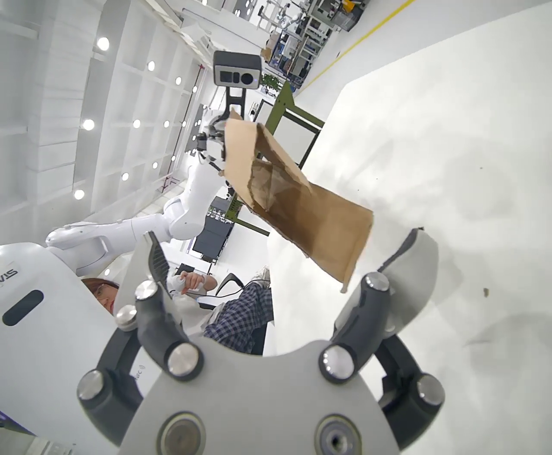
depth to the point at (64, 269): 15.2 in
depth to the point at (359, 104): 18.4 in
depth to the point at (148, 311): 2.8 in
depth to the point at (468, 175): 7.2 in
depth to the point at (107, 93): 141.6 in
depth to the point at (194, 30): 160.6 in
